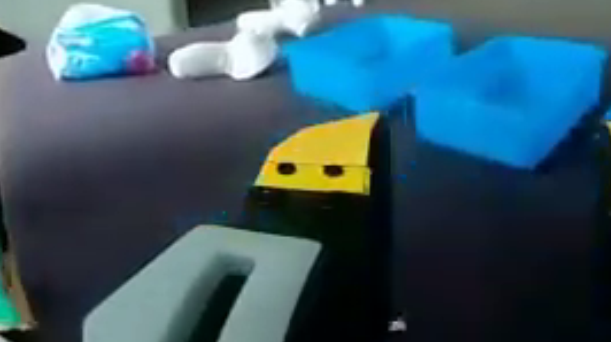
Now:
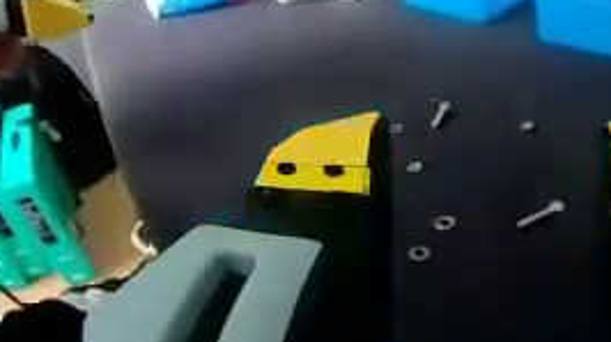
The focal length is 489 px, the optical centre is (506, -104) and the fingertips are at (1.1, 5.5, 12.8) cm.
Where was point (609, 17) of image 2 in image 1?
[494, 118]
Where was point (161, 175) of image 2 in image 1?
[53, 247]
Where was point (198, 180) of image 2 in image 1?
[90, 254]
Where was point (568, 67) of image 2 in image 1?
[446, 172]
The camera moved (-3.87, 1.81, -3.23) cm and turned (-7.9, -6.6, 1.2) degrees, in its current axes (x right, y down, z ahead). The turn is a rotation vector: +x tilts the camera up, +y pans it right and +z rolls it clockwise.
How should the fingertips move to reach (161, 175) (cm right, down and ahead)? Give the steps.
Same point in image 1: (53, 247)
Lens distortion: too large to triangulate
Depth ~ 21.0 cm
Right of the camera ~ -21.6 cm
Down from the camera ~ 17.5 cm
Offset = (right, down, depth) - fingertips = (-21.6, 17.5, 21.0) - (1.1, 5.5, 12.8) = (-22.7, 12.0, 8.2) cm
Between the fingers? no
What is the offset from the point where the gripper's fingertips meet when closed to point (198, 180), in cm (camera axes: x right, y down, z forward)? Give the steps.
Same point in image 1: (90, 254)
Lens distortion: too large to triangulate
Depth ~ 21.4 cm
Right of the camera ~ -18.6 cm
Down from the camera ~ 17.2 cm
Offset = (right, down, depth) - fingertips = (-18.6, 17.2, 21.4) - (1.1, 5.5, 12.8) = (-19.7, 11.7, 8.6) cm
Between the fingers? no
